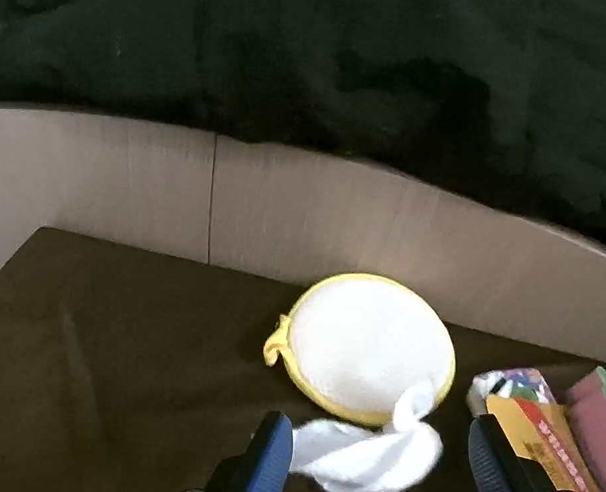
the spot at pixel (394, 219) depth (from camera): 24.6 centimeters.
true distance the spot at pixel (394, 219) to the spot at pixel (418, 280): 5.0 centimeters.
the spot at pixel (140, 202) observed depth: 27.7 centimeters.
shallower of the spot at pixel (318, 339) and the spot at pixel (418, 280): The spot at pixel (318, 339).
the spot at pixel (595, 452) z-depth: 16.1 centimeters.
